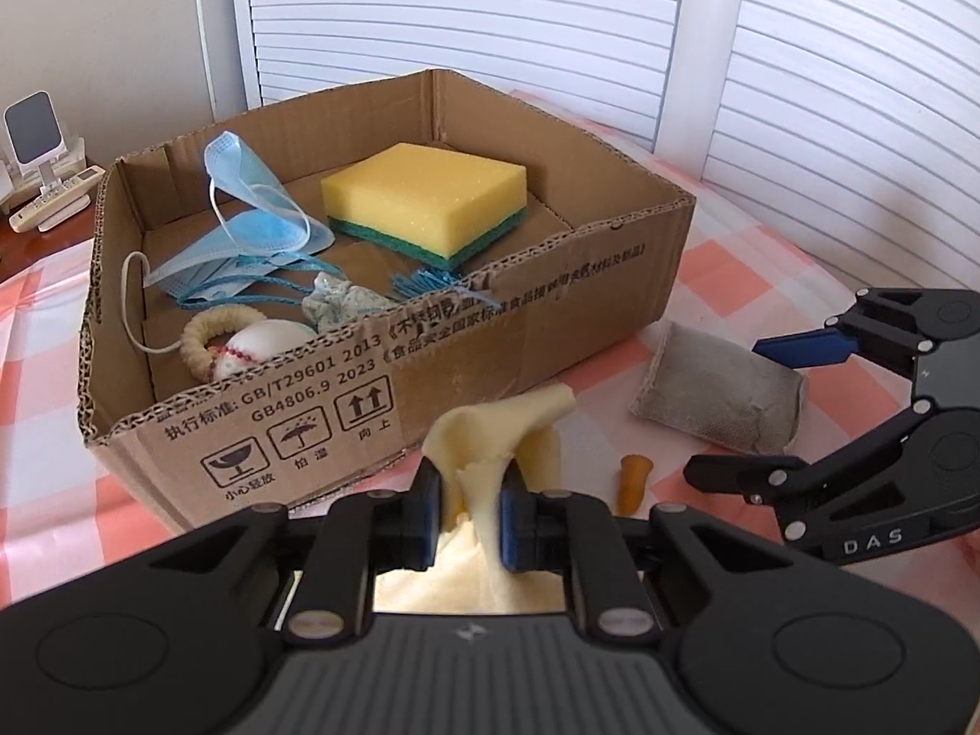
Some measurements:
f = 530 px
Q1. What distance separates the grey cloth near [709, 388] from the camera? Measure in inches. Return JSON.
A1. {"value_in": 8.8}

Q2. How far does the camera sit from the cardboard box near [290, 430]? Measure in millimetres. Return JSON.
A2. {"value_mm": 161}

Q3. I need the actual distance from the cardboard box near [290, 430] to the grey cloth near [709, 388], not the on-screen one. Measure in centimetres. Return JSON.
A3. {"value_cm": 17.8}

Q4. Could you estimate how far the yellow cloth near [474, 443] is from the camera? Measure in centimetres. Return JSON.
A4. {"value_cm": 13.4}

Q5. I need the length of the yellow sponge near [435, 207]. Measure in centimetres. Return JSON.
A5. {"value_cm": 11.2}

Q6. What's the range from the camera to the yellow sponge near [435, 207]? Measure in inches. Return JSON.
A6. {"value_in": 9.6}

